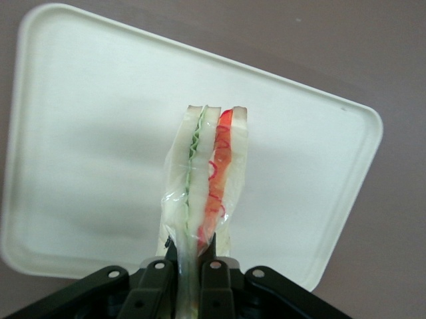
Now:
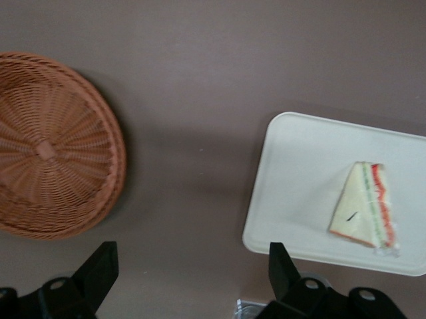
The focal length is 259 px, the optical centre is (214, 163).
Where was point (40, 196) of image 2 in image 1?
out of view
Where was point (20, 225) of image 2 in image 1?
out of view
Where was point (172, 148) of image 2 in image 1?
out of view
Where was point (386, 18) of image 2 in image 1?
out of view
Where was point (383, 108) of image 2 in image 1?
[241, 25]
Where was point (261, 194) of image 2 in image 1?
[32, 169]
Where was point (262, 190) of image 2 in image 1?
[34, 161]
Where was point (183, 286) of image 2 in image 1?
out of view
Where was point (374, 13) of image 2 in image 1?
out of view
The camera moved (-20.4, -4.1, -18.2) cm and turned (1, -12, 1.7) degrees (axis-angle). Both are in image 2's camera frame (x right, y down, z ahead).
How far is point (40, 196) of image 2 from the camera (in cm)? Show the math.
Same point in image 1: out of view, so can't triangulate
Depth ≈ 45.3 cm
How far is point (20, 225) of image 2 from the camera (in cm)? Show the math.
Same point in image 1: out of view, so can't triangulate
Depth ≈ 43.0 cm
